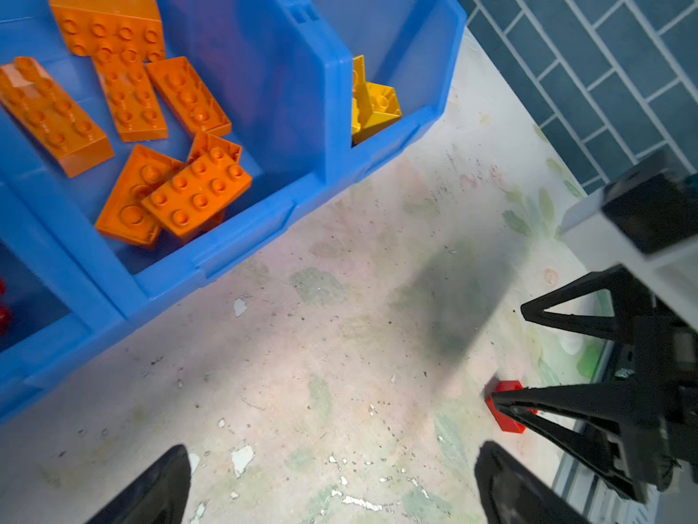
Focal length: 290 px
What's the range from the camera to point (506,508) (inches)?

3.1 inches.

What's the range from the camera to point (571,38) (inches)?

19.9 inches.

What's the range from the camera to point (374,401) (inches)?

9.0 inches.

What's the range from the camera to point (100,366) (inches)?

6.4 inches.

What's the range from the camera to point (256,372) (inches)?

7.8 inches.

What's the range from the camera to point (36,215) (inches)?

3.7 inches.

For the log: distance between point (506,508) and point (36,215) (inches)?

6.6 inches.

